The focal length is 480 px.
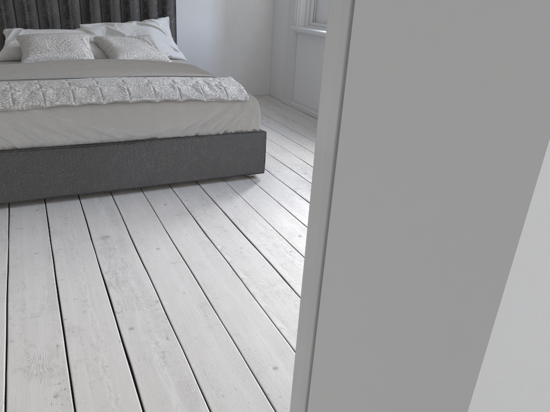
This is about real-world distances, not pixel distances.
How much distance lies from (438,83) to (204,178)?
2632 mm

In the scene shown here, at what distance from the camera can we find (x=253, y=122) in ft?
9.70

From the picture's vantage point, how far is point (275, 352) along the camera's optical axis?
5.32 feet

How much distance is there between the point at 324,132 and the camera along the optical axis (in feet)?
1.78

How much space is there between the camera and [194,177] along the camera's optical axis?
291 cm

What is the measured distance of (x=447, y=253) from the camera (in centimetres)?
39

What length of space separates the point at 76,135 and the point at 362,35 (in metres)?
2.36

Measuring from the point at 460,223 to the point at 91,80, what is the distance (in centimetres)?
270

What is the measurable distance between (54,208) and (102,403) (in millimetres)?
1455

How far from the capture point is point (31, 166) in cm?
247

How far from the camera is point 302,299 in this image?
65 cm

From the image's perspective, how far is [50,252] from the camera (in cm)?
212

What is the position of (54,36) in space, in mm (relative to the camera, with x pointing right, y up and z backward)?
(-1650, 1260, -3565)

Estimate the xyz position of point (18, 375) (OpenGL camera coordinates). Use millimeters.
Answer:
(-788, -526, -1463)

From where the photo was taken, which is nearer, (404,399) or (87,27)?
(404,399)

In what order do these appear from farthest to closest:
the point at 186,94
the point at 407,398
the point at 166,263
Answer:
the point at 186,94 > the point at 166,263 > the point at 407,398

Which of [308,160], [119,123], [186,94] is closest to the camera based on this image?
[119,123]

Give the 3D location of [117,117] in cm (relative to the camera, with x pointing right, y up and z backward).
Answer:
(-84, 46, -255)

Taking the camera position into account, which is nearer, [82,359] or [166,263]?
[82,359]

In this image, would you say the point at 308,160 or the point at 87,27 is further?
the point at 87,27

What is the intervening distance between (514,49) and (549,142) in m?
0.07

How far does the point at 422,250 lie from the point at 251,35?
5319 millimetres

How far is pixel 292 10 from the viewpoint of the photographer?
4.95 metres
